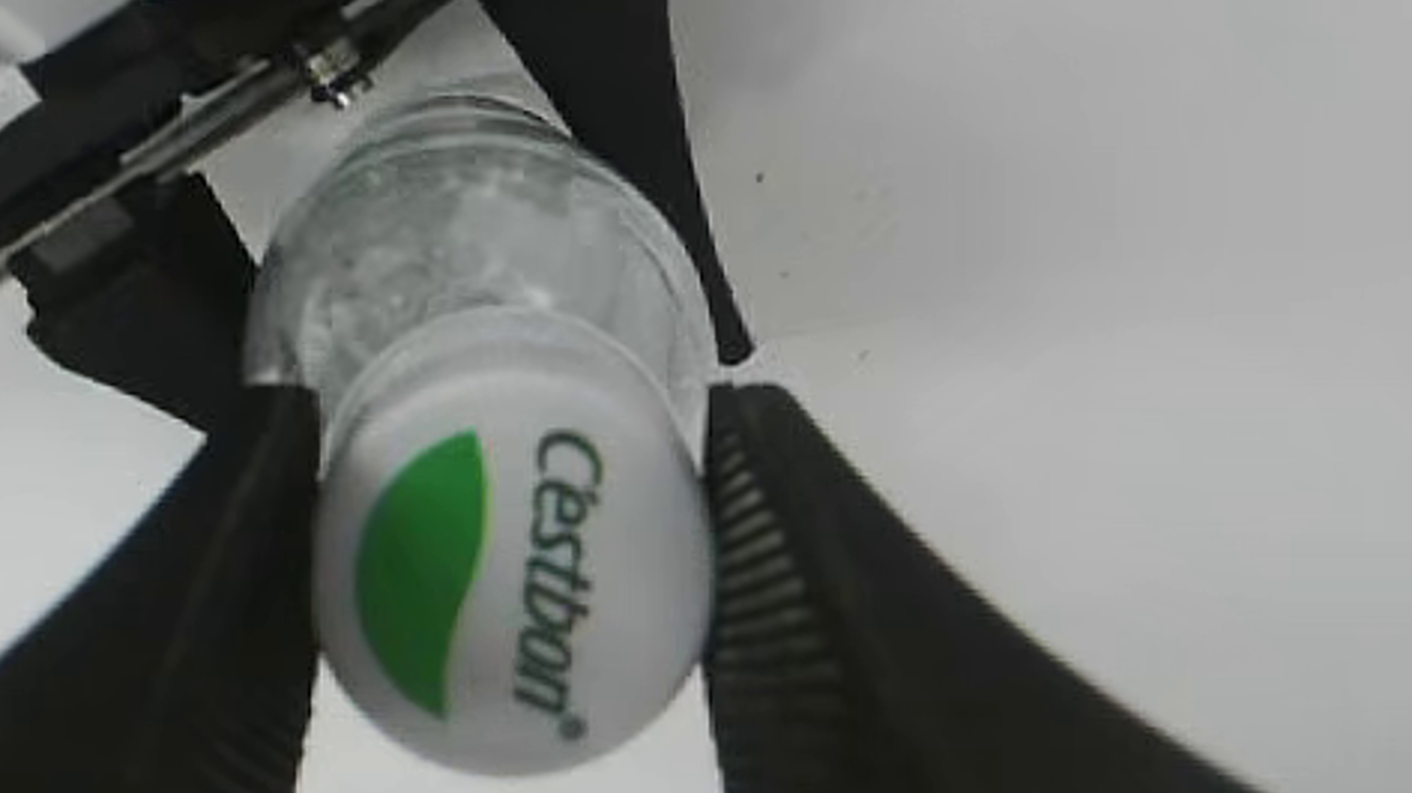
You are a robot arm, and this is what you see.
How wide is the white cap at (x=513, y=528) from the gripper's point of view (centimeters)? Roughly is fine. 3 cm
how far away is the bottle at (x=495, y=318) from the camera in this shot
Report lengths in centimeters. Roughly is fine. 11 cm
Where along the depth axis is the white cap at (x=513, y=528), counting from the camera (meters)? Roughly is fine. 0.10 m
